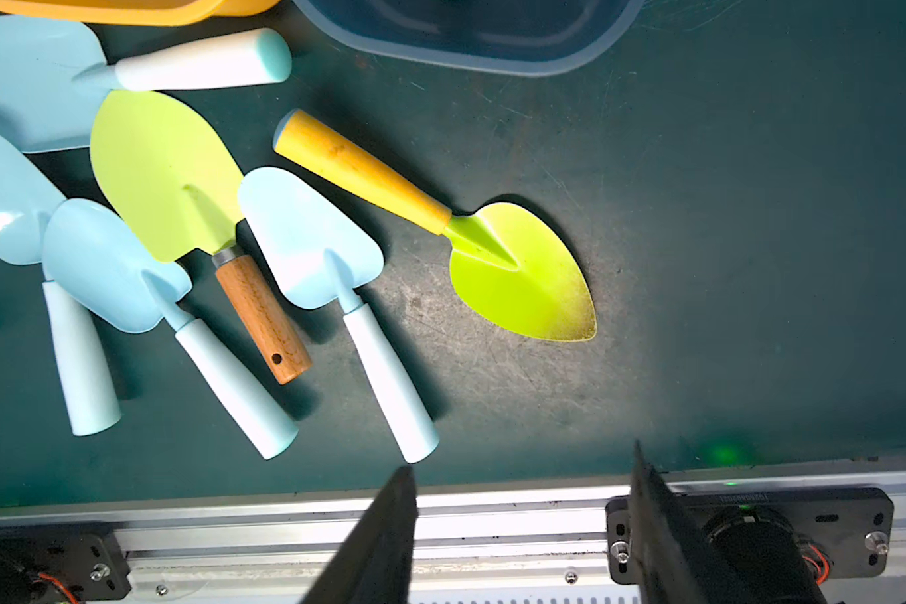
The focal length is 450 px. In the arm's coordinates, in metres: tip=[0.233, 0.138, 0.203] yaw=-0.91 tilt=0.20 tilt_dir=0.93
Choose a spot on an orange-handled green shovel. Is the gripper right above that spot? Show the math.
Orange-handled green shovel: at (512, 265)
Spot straight below the gripper: (541, 246)
Offset right in the picture ~ -0.018 m
Offset up in the picture ~ -0.012 m
Picture right, in the arm's axes = (cos(yaw), sin(yaw)) = (cos(-0.91), sin(-0.91)) = (0.614, -0.790)
Picture up, in the arm's axes = (-sin(yaw), cos(yaw)) = (0.790, 0.614)
Move = offset right * picture right + offset up * picture up = -0.018 * (0.614, -0.790) + (-0.012) * (0.790, 0.614) = (-0.021, 0.007) m
New position = tip + move = (0.233, 0.138) + (-0.021, 0.007) = (0.212, 0.145) m
Length of the move = sqrt((-0.021)**2 + 0.007**2) = 0.022 m
Lined up (within 0.02 m)? 0.022 >= 0.02, so no
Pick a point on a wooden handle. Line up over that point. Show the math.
Wooden handle: at (308, 141)
Spot straight below the gripper: (541, 246)
Offset right in the picture ~ -0.124 m
Offset up in the picture ~ 0.060 m
Picture right, in the arm's axes = (cos(yaw), sin(yaw)) = (cos(-0.91), sin(-0.91)) = (0.614, -0.790)
Picture up, in the arm's axes = (-sin(yaw), cos(yaw)) = (0.790, 0.614)
Move = offset right * picture right + offset up * picture up = -0.124 * (0.614, -0.790) + 0.060 * (0.790, 0.614) = (-0.029, 0.135) m
New position = tip + move = (0.233, 0.138) + (-0.029, 0.135) = (0.204, 0.273) m
Length of the move = sqrt((-0.029)**2 + 0.135**2) = 0.138 m
Already lined up (within 0.02 m)? 0.138 >= 0.02, so no
